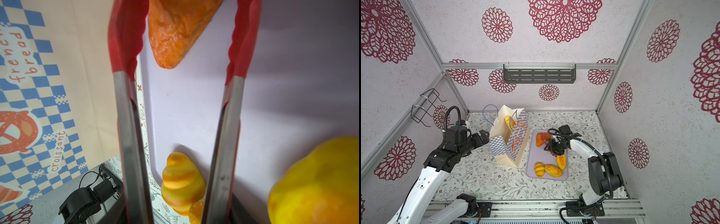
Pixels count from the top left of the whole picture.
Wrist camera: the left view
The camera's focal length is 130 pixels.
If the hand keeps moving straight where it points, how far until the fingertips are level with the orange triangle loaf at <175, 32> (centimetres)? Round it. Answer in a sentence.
The remaining forward travel before the fingers are even with the orange triangle loaf at <175, 32> is 7 centimetres.
